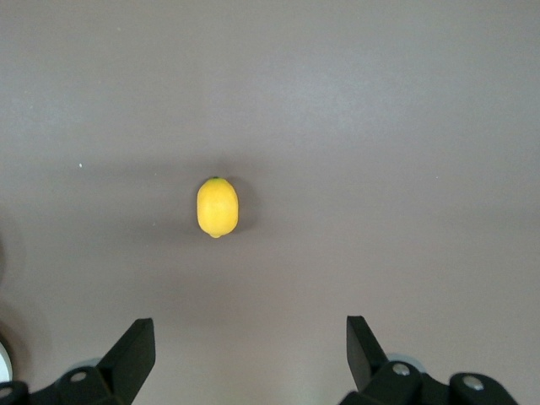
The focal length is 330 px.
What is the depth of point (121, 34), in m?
0.466
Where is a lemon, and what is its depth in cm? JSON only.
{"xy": [216, 196], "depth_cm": 46.1}
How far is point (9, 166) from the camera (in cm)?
50.8
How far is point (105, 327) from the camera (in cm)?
57.3
